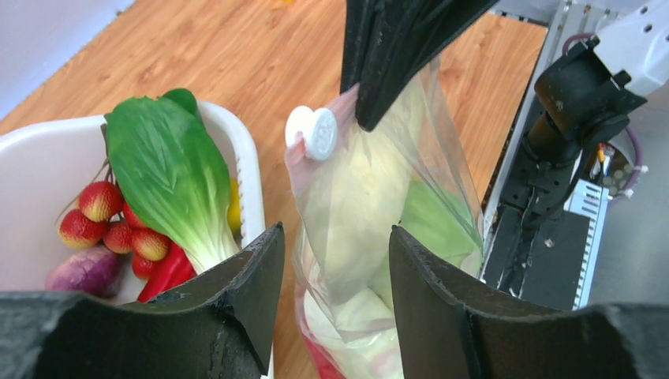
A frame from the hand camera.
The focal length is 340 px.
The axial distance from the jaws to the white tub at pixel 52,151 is 0.165 m.
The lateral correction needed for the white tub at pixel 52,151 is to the left.
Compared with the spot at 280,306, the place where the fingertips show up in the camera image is higher.
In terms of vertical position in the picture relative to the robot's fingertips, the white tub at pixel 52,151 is further up.
